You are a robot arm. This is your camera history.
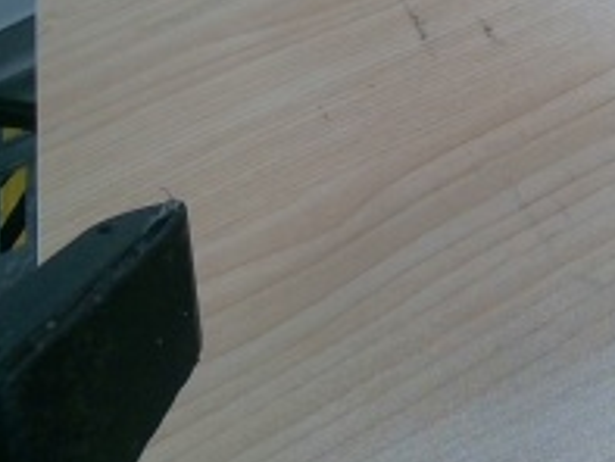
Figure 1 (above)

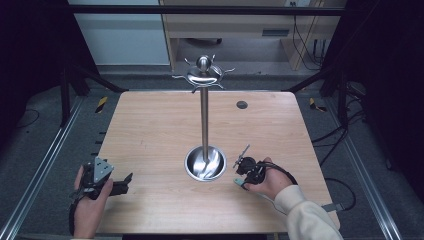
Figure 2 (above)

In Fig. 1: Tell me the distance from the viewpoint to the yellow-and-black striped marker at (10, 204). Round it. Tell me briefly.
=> Around 49 inches.
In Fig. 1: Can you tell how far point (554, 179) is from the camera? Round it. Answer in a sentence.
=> I'd say 7 inches.
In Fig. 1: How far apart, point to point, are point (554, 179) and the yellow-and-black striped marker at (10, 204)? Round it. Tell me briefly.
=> Roughly 47 inches in a straight line.
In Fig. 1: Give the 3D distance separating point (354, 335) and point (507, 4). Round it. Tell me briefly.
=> Around 5 inches.
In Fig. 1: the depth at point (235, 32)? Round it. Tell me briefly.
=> Roughly 11 inches.
